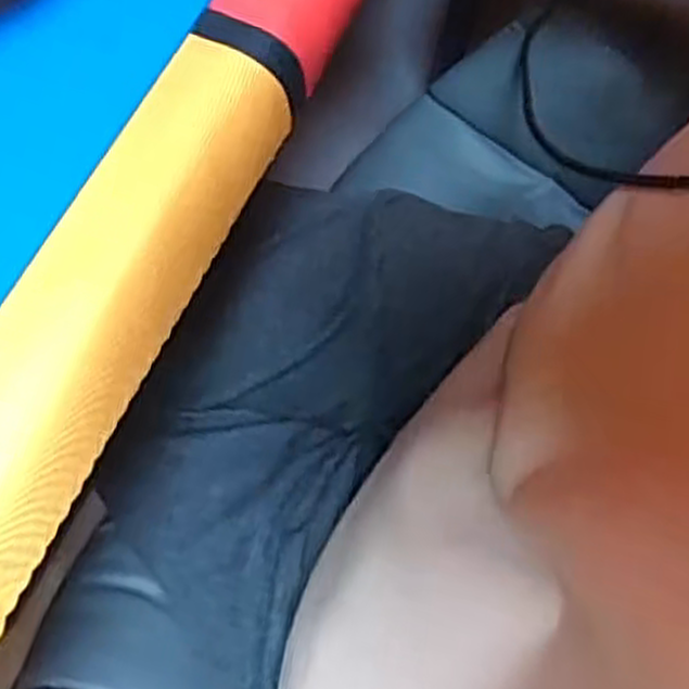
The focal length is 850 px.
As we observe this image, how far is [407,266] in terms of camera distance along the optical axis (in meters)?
0.50

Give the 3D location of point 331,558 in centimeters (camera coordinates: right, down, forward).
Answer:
(-0.9, 9.7, 44.0)

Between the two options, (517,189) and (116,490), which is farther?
(517,189)

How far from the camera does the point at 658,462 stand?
332mm

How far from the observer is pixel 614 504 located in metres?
0.34

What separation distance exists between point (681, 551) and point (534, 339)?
0.483 feet

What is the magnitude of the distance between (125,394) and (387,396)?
224 millimetres

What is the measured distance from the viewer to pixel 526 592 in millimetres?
387

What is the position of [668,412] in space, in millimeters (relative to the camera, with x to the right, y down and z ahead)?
(113, 20, 335)

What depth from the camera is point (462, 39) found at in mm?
873

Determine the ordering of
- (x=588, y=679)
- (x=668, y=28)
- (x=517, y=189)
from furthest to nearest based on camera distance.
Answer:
(x=517, y=189), (x=668, y=28), (x=588, y=679)

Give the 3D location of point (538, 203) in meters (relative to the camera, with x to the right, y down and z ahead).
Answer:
(0.142, -0.109, 0.653)

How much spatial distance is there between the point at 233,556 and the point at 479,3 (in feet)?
1.96

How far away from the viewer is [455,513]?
0.42 m

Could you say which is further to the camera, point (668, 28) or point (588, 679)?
point (668, 28)

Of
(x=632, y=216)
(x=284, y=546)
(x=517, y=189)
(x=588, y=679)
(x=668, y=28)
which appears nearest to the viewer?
(x=588, y=679)

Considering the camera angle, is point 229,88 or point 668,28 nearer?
point 229,88

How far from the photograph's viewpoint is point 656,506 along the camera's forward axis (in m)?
0.32

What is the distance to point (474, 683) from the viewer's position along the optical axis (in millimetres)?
391

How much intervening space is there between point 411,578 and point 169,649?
0.24 m

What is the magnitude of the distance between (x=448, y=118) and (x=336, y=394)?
0.27 meters

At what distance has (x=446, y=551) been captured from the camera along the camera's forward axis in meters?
0.41

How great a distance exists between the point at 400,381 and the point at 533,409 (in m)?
0.11
